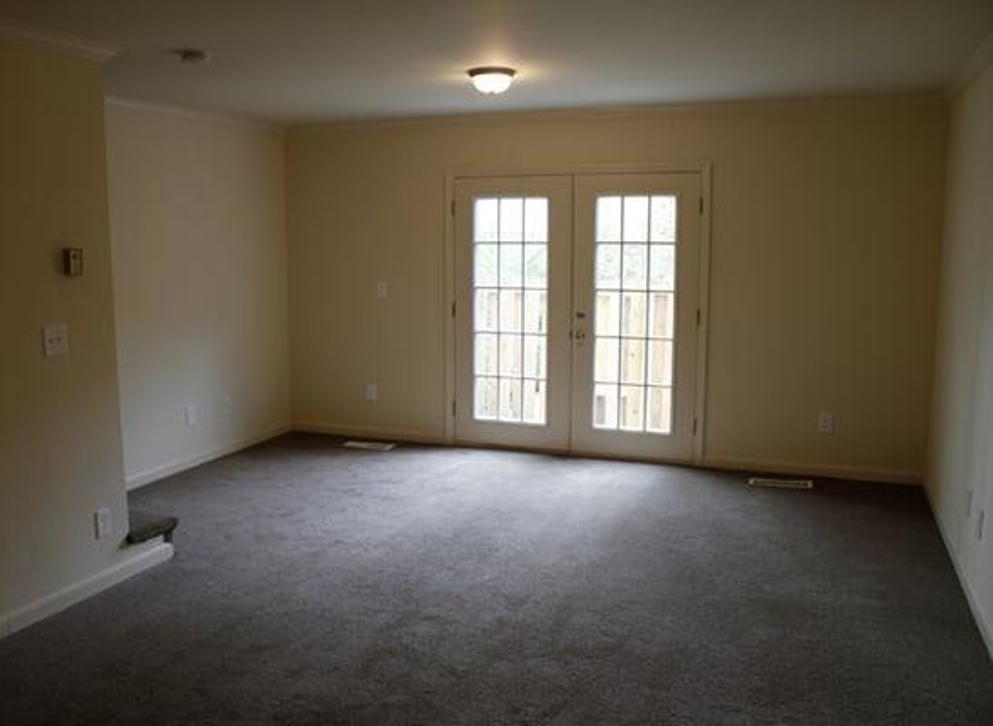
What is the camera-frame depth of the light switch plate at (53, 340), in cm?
357.9
